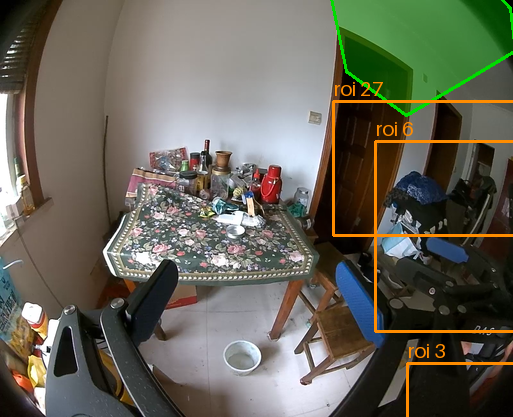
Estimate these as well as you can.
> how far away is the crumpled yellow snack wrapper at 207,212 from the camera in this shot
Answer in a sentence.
The estimated depth of the crumpled yellow snack wrapper at 207,212 from the camera is 0.831 m.
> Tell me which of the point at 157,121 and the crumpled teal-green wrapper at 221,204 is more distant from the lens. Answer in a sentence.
Given the point at 157,121 and the crumpled teal-green wrapper at 221,204, the farther one from the lens is the point at 157,121.
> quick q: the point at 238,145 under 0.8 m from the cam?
No.
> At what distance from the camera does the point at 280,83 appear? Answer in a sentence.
Looking through the camera, the point at 280,83 is about 1.054 m away.
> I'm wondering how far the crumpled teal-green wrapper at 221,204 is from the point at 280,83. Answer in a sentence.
The 3D distance between the point at 280,83 and the crumpled teal-green wrapper at 221,204 comes to 0.849 m.
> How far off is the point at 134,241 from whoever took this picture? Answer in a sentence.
The point at 134,241 lies at roughly 0.600 m from the camera.
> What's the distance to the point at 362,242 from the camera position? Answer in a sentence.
From where the picture was taken, the point at 362,242 is about 1.885 m away.
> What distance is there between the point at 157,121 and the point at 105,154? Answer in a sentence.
Taking depth into account, the point at 157,121 and the point at 105,154 are 0.460 m apart.
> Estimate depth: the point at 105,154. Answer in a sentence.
The point at 105,154 appears at a camera distance of 1.025 m.
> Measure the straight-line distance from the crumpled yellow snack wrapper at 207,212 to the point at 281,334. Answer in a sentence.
The segment joining the crumpled yellow snack wrapper at 207,212 and the point at 281,334 has a length of 0.885 m.
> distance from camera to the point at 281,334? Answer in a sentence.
From the look of it, the point at 281,334 is 1.047 m from the camera.
